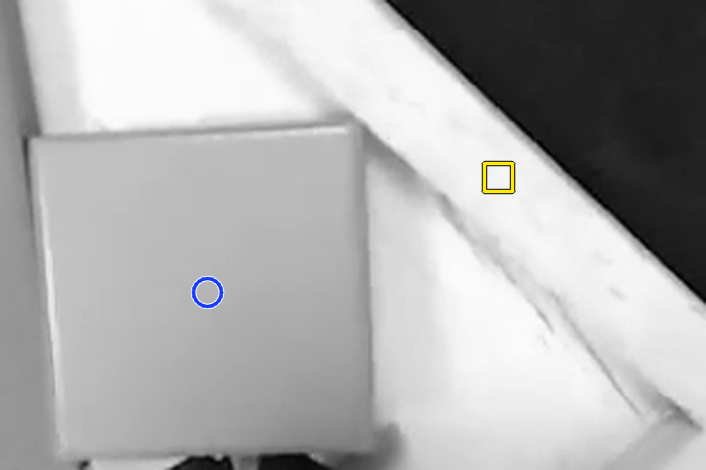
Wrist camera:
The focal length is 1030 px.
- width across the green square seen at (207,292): 3.5 centimetres
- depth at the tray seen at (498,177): 11.2 centimetres
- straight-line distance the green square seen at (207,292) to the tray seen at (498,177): 3.4 centimetres
